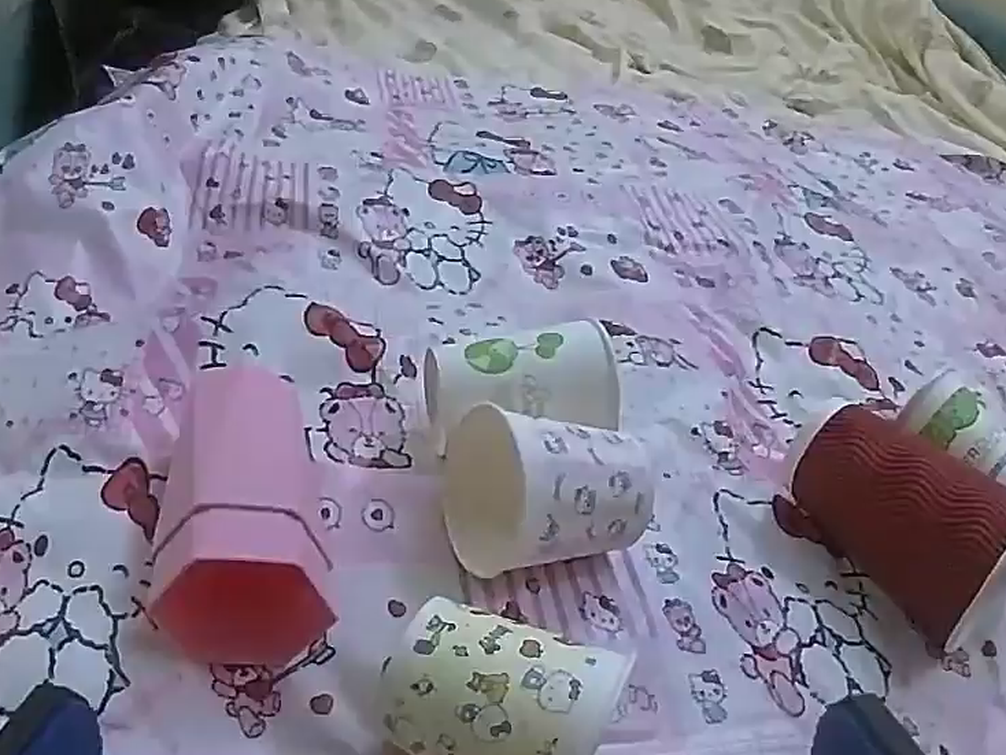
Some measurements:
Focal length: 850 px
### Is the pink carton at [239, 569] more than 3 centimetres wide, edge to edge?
yes

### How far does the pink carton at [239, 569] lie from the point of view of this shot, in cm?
27.7 centimetres

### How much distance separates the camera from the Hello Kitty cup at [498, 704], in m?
0.249 metres

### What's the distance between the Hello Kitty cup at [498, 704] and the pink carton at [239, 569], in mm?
98 millimetres

